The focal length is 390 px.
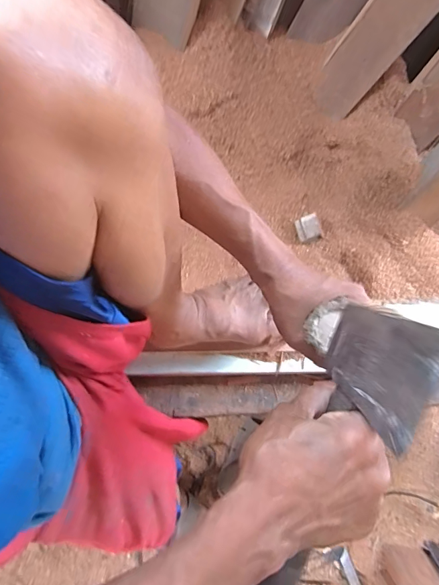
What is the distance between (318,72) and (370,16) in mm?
130

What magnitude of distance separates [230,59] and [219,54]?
23 millimetres

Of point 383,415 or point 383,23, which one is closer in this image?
point 383,415

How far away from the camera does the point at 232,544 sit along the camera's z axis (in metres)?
0.236

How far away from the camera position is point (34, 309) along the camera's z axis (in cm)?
30.3

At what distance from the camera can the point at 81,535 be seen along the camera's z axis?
52.5cm

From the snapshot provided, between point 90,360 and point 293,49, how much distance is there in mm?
754

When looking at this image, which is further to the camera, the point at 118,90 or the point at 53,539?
the point at 53,539

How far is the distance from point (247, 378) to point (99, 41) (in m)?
0.514

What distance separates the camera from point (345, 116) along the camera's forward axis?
0.871 m

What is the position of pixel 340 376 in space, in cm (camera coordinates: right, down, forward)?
(8.8, 6.1, 28.1)

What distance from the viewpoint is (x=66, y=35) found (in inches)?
7.14

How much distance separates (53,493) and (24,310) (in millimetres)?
213

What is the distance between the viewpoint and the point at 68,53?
183 millimetres

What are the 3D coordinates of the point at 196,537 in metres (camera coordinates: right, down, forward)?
(-0.014, 0.153, 0.244)

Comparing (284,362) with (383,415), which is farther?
(284,362)

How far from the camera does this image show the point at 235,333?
0.524 m

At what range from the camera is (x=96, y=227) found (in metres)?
0.250

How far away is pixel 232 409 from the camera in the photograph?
0.620 m

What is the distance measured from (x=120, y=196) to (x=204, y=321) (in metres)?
0.292

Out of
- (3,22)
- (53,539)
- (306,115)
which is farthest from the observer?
(306,115)

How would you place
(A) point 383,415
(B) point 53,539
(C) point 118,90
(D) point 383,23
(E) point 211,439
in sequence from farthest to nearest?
(E) point 211,439 > (D) point 383,23 > (B) point 53,539 > (A) point 383,415 > (C) point 118,90

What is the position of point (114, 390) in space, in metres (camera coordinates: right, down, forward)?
(-0.119, 0.113, 0.455)
